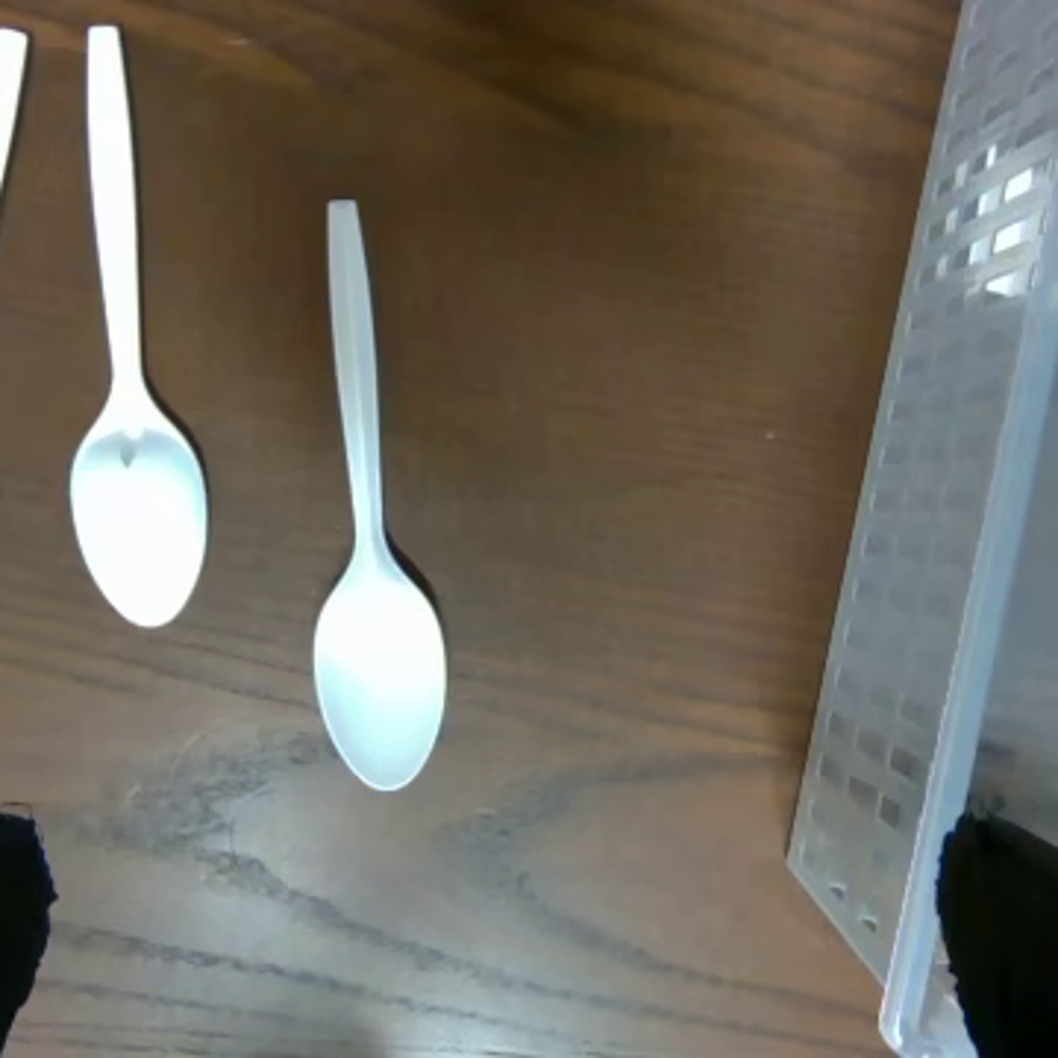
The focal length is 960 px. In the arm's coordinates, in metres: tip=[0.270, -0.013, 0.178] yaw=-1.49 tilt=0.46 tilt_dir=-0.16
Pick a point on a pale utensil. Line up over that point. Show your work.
Pale utensil: at (380, 677)
Where the gripper would land: (406, 636)
Error right in the image ≈ -0.008 m
Error up in the image ≈ -0.012 m
Image right, in the arm's axes = (cos(yaw), sin(yaw)) = (cos(-1.49), sin(-1.49)) = (0.081, -0.997)
Image up, in the arm's axes = (-sin(yaw), cos(yaw)) = (0.997, 0.081)
Move = error right × image right + error up × image up = -0.008 × (0.081, -0.997) + (-0.012) × (0.997, 0.081) = (-0.013, 0.007) m
New position = tip + move = (0.270, -0.013) + (-0.013, 0.007) = (0.257, -0.006) m
Length of the move = √((-0.013)² + 0.007²) = 0.015 m
Lined up to begin with (within 0.02 m)? 0.015 < 0.02, so yes
